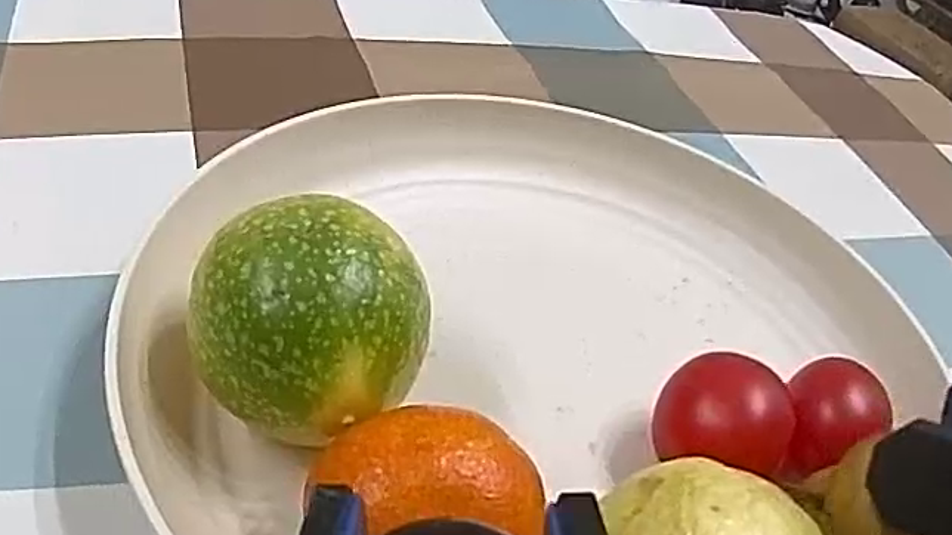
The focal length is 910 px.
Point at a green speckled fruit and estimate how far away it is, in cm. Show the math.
Position in the image: (311, 297)
Edges: (200, 371), (414, 257)
Span in the image = √((414 − 200)² + (371 − 257)²) = 242 px
Real span ≈ 5.2 cm
Depth = focal length × real span / span in the image = 910 × 5.2 / 242 = 19.6 cm
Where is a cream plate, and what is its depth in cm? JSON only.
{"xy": [590, 251], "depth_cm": 28.8}
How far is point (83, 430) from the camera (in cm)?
20.6
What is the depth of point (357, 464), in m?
0.17
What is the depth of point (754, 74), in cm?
44.3
